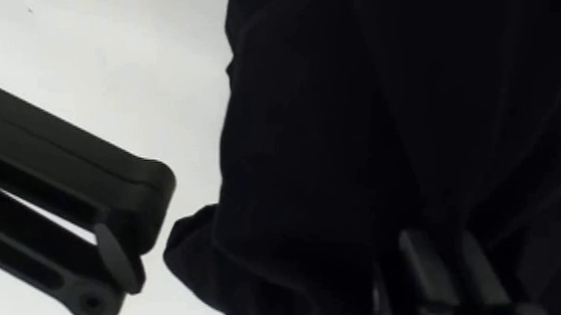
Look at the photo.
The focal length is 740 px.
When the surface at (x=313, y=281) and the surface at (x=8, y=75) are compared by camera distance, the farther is the surface at (x=8, y=75).
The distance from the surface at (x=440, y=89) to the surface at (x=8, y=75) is 46 centimetres.
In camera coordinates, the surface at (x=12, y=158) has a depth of 32 centimetres.
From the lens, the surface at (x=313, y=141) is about 18 centimetres away.
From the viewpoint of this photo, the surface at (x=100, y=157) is 36 centimetres away.
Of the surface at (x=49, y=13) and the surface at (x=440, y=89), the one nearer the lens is the surface at (x=440, y=89).
